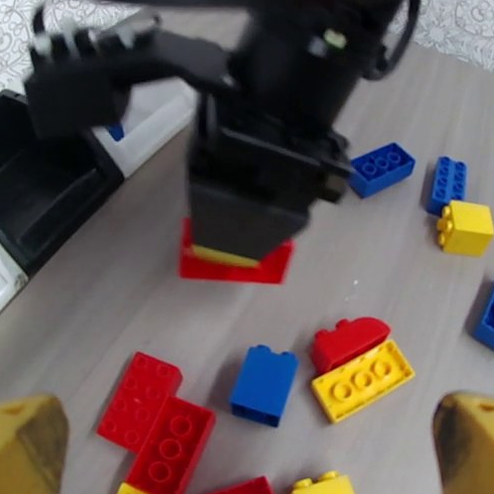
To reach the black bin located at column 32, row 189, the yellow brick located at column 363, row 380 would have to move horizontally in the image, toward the left.
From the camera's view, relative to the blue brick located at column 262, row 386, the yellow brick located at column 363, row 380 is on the right.
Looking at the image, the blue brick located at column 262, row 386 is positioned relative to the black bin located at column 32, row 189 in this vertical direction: down.
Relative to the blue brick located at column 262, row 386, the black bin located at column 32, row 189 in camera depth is farther.
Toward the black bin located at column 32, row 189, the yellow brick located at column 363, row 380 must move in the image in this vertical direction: up.
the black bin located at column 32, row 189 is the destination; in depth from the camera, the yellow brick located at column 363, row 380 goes farther
